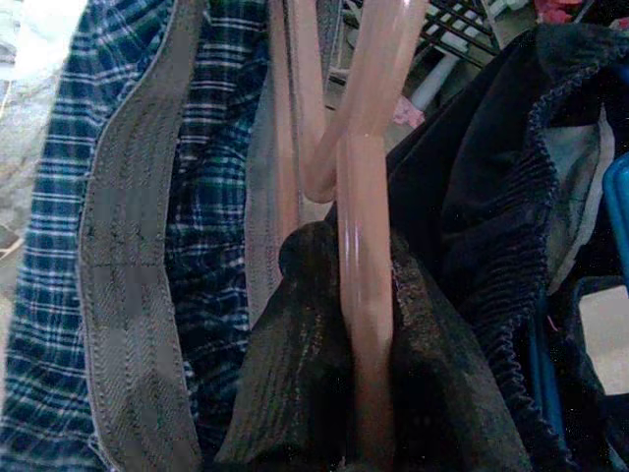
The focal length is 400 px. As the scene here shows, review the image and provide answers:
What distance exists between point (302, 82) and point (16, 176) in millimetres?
888

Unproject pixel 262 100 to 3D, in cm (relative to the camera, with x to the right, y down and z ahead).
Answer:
(-2.0, -5.1, 15.5)

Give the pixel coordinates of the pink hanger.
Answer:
[359, 227]

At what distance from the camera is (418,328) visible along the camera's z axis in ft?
0.203

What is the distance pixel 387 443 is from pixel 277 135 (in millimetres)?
105

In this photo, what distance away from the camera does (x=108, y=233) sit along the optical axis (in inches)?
5.20

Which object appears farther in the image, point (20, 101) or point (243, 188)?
point (20, 101)

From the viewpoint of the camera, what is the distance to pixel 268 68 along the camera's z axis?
0.145 metres

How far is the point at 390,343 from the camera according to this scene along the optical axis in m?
0.063

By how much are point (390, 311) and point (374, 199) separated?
1.8 cm

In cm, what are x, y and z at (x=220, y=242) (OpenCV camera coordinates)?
(-3.9, 0.4, 16.5)

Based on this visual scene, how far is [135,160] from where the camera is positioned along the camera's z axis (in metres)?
0.135

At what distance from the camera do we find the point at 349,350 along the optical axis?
0.203ft

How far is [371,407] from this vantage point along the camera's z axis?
0.202 ft

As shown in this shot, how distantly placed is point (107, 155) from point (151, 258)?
0.038 meters

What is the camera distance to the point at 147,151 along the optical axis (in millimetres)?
137

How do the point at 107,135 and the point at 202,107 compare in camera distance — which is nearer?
the point at 107,135

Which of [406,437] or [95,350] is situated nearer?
[406,437]
